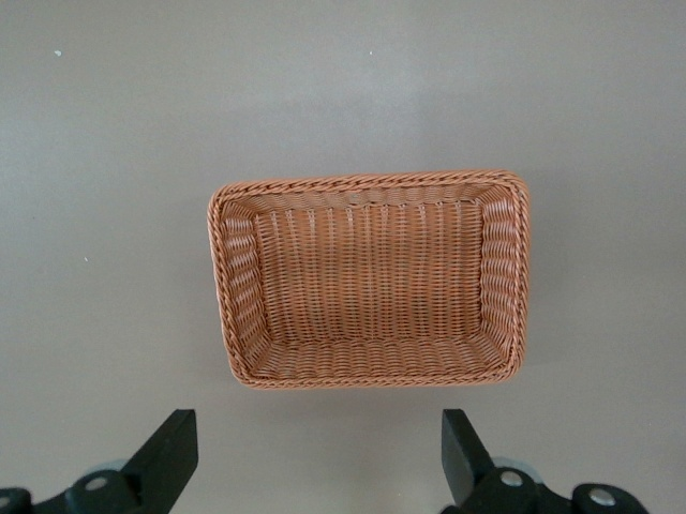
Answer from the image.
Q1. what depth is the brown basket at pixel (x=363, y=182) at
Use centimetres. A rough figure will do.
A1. 43 cm.

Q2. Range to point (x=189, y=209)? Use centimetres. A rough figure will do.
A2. 51 cm or so.

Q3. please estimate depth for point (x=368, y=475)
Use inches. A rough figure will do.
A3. I'd estimate 23 in.

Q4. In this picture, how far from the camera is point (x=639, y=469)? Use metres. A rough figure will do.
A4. Around 0.56 m.

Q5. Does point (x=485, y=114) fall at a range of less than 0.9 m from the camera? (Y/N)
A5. Y

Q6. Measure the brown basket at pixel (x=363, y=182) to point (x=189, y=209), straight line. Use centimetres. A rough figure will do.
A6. approx 23 cm

